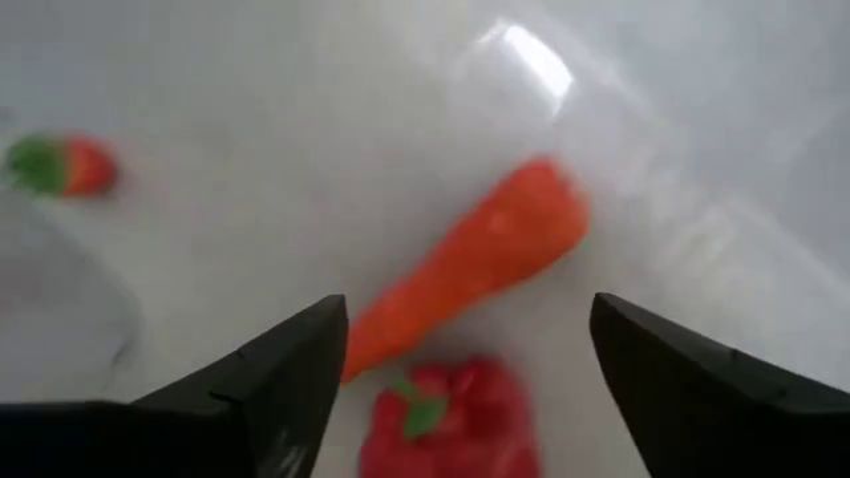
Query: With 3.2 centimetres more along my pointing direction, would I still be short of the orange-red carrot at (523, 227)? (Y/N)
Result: Y.
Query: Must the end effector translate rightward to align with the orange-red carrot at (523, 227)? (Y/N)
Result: Y.
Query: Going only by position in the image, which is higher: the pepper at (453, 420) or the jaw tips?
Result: In the image, the jaw tips appear higher than the pepper at (453, 420).
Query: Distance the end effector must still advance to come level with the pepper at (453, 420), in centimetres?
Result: That'd be 2.7 centimetres.
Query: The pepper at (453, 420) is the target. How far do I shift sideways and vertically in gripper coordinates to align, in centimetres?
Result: The gripper should go 0.1 centimetres left and 6.0 centimetres down.
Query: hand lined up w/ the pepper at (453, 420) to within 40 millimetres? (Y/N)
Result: N.
